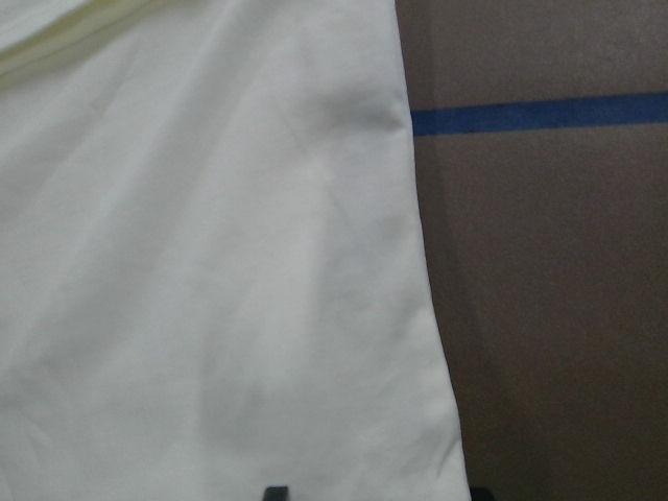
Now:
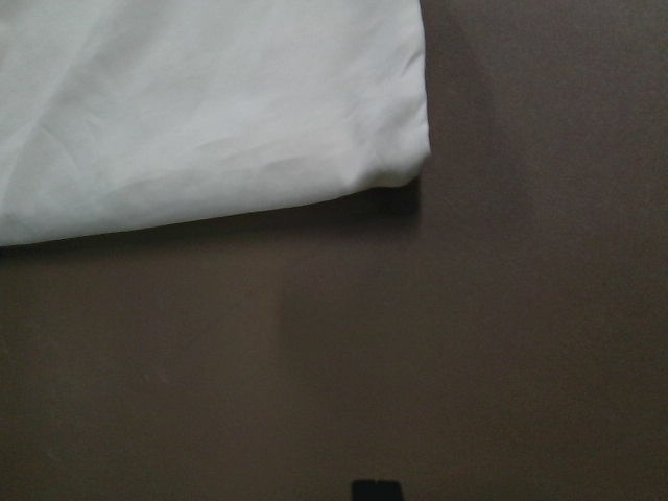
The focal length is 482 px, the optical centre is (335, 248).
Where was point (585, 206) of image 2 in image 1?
out of view
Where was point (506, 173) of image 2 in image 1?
out of view
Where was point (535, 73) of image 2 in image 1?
[597, 444]
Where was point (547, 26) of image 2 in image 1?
[603, 385]
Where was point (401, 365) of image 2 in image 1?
out of view
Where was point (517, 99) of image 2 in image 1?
[577, 476]
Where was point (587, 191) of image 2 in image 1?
out of view
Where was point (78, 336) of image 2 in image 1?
out of view
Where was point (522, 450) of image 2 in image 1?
out of view
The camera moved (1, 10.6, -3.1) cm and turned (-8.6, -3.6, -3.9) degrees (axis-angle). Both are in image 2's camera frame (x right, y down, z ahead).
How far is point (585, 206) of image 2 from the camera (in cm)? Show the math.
Same point in image 1: out of view, so can't triangulate
Depth ≈ 16.7 cm
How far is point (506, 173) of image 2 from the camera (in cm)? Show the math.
Same point in image 1: out of view, so can't triangulate
Depth ≈ 17.8 cm
